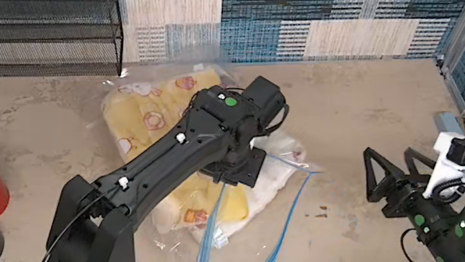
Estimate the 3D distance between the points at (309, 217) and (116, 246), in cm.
54.7
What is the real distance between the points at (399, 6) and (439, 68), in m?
0.214
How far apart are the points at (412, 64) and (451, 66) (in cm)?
9.5
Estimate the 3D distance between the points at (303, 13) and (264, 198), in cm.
45.8
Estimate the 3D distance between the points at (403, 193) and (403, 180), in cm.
1.7
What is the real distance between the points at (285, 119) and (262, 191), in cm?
23.0
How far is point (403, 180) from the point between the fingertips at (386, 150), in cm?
9.9
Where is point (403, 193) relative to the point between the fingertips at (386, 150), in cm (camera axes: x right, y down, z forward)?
-1.5, 5.2, -9.4
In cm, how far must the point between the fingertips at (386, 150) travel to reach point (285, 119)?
16.5
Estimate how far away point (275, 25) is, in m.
1.187
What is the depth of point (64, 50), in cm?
120.7
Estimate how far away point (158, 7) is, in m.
1.141
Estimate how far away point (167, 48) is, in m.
1.229
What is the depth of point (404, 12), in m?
1.162
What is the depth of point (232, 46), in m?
1.230
